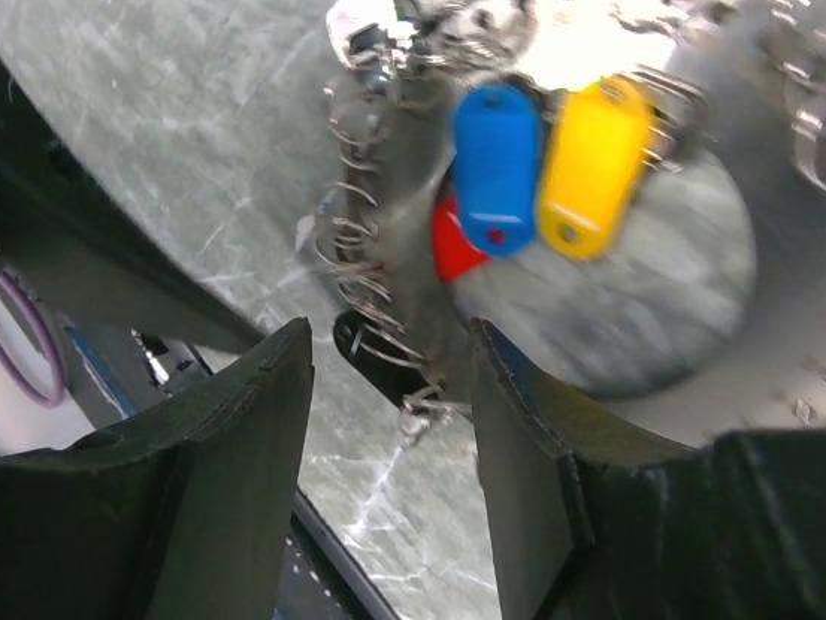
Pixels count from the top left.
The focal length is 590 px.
A box must be placed so both the blue key at column 495, row 168 and the silver key at column 362, row 6 are to its left in the image. Which one should it sit just beside, the silver key at column 362, row 6 or the blue key at column 495, row 168?
the blue key
In which direction, rightward or leftward from the camera, would a sideways sweep of the blue key at column 495, row 168 bring it into contact with the silver key at column 362, row 6?
leftward
Suppose the image were accidentally flipped horizontally. Would the red tag at column 454, row 257 then show up to the right or left of the yellow-headed key at column 592, row 175?
right
Relative to the yellow-headed key at column 592, row 175, is a rightward gripper move in the camera view a move toward or away from it?
toward
If pixel rows were numbered from the bottom of the photo upward, which of the silver key at column 362, row 6 or the blue key at column 495, row 168 would sit on a higher-numbered row?
the silver key
